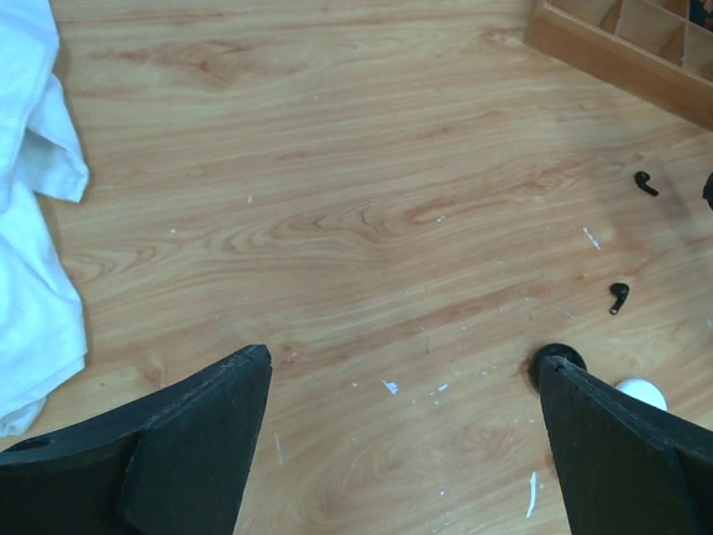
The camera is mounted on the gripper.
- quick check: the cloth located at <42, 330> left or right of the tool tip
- left
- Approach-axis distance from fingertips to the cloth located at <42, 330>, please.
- 9.9 cm
